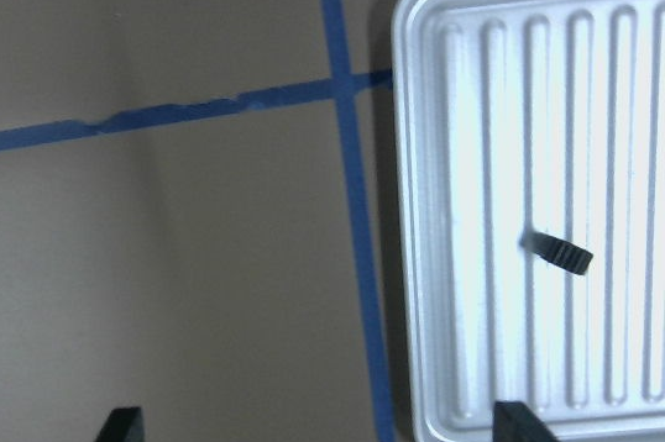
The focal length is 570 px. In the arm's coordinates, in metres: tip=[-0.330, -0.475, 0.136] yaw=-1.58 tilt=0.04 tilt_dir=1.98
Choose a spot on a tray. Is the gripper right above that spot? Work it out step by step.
Tray: at (529, 56)
Going straight down, the gripper lands at: (306, 283)
Error right in the picture ≈ 0.111 m
Error up in the picture ≈ 0.114 m
Picture right, in the arm's axes = (cos(yaw), sin(yaw)) = (cos(-1.58), sin(-1.58)) = (-0.009, -1.000)
Picture up, in the arm's axes = (-sin(yaw), cos(yaw)) = (1.000, -0.009)
Move = error right × picture right + error up × picture up = 0.111 × (-0.009, -1.000) + 0.114 × (1.000, -0.009) = (0.113, -0.112) m
Target = tip + move = (-0.330, -0.475) + (0.113, -0.112) = (-0.217, -0.587) m
Length of the move = √(0.113² + (-0.112)²) = 0.159 m
Lined up (within 0.02 m)? 0.159 ≥ 0.02, so no
